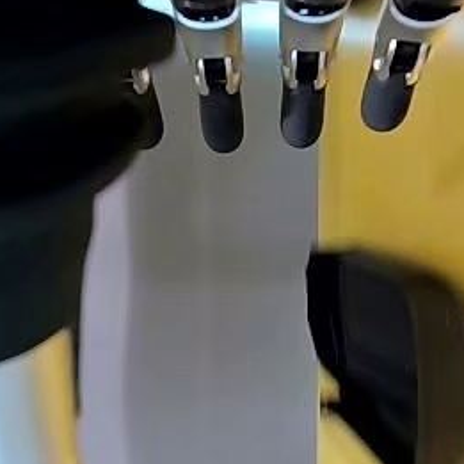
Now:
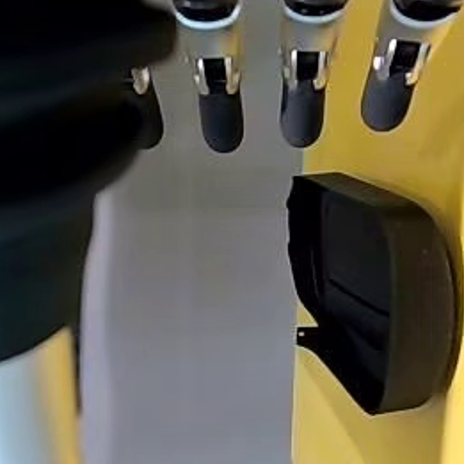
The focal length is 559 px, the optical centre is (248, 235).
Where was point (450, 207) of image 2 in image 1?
out of view
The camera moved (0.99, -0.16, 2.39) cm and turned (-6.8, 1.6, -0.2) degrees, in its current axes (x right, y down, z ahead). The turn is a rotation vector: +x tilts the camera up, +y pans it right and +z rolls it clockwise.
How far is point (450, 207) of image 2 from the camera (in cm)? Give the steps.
In image 1: out of view, so can't triangulate
Depth: about 32.3 cm
